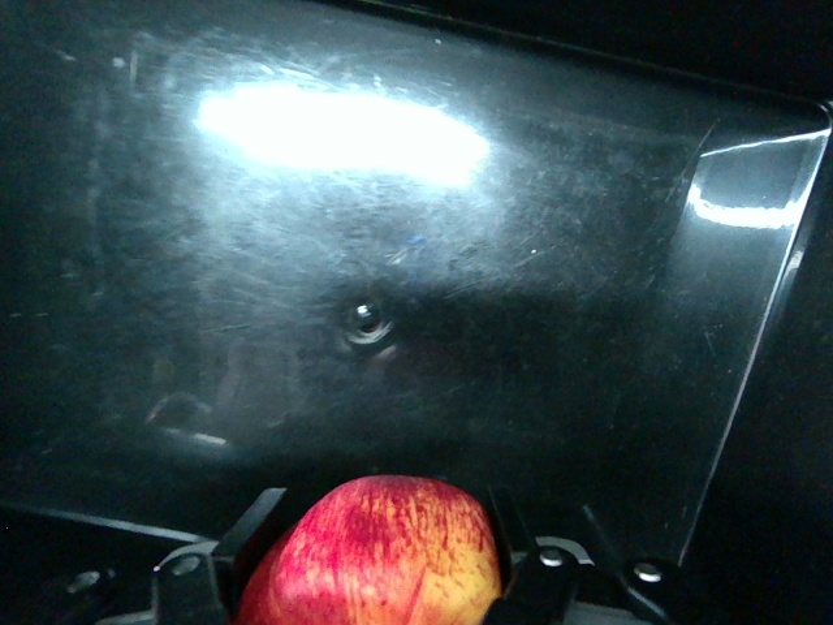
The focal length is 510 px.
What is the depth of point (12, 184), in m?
0.18
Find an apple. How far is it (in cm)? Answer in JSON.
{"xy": [395, 550], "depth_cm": 11.2}
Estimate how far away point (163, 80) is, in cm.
17.7
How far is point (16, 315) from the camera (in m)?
0.20
